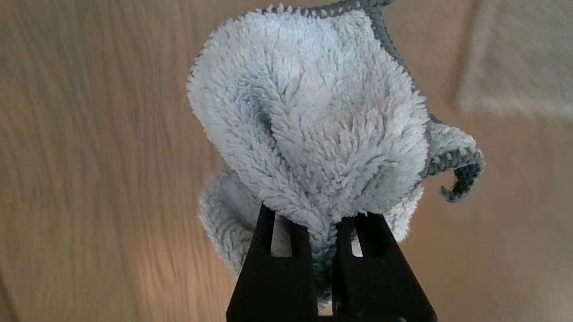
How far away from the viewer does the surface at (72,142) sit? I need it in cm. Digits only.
26.3
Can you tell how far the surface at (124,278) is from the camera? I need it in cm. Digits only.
32.5
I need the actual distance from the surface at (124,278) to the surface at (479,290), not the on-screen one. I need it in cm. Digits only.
37.0
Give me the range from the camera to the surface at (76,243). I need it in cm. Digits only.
30.3
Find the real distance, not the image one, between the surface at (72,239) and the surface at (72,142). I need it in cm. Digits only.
9.7
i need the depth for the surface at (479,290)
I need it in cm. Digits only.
36.3
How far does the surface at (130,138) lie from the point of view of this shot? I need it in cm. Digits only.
26.6
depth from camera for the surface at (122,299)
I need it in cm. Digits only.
33.6
